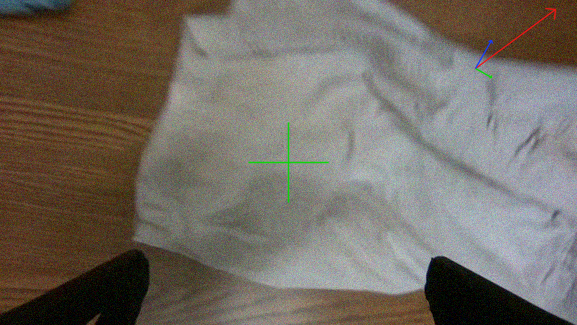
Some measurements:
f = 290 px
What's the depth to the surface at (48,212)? 0.268 m
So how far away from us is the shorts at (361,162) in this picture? 0.304 m
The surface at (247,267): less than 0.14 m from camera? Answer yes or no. no
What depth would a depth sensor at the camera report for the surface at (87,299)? 0.068 m
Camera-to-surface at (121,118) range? 0.269 m
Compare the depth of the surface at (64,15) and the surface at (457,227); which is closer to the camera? the surface at (64,15)
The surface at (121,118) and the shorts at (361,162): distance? 0.237 m
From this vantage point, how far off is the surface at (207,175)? 0.284 m
